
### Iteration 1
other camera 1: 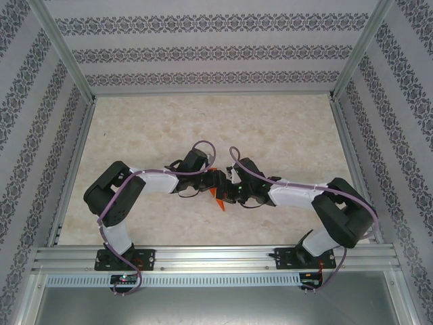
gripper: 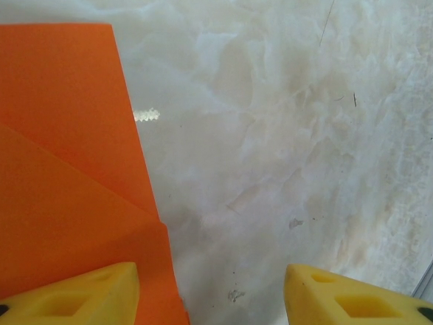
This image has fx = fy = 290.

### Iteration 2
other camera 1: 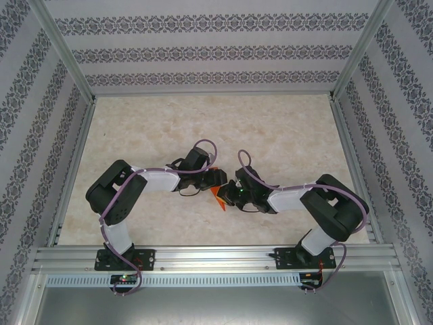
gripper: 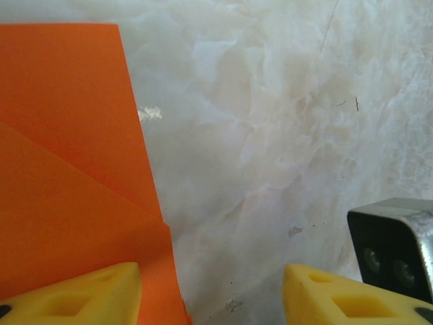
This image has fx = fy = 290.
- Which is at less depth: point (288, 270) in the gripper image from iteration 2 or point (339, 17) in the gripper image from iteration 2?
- Checking point (288, 270) in the gripper image from iteration 2 against point (339, 17) in the gripper image from iteration 2, the one with less depth is point (288, 270) in the gripper image from iteration 2.
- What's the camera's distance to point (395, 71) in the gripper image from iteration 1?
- Point (395, 71) in the gripper image from iteration 1 is at a depth of 24.3 cm.
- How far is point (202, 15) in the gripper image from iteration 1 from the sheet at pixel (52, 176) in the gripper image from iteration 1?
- The Euclidean distance from point (202, 15) in the gripper image from iteration 1 to the sheet at pixel (52, 176) in the gripper image from iteration 1 measures 7.2 cm.
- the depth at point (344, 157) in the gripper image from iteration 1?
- From the lens, point (344, 157) in the gripper image from iteration 1 is about 19.4 cm away.
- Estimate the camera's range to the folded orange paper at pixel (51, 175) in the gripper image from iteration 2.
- From where the picture was taken, the folded orange paper at pixel (51, 175) in the gripper image from iteration 2 is about 7.0 cm away.
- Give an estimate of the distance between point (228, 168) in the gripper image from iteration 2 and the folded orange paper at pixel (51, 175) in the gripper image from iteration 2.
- Measured point to point, point (228, 168) in the gripper image from iteration 2 and the folded orange paper at pixel (51, 175) in the gripper image from iteration 2 are 6.5 cm apart.
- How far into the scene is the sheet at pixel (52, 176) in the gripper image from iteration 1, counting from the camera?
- The distance between the camera and the sheet at pixel (52, 176) in the gripper image from iteration 1 comes out to 7.1 cm.
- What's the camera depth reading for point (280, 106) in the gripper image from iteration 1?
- The camera sees point (280, 106) in the gripper image from iteration 1 at a depth of 13.8 cm.
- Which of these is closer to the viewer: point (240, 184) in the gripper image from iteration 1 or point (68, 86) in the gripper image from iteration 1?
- When point (240, 184) in the gripper image from iteration 1 and point (68, 86) in the gripper image from iteration 1 are compared by distance to the camera, the closer is point (68, 86) in the gripper image from iteration 1.
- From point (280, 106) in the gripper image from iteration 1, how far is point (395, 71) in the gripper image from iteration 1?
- In the real scene, point (280, 106) in the gripper image from iteration 1 and point (395, 71) in the gripper image from iteration 1 are separated by 16.4 cm, point to point.
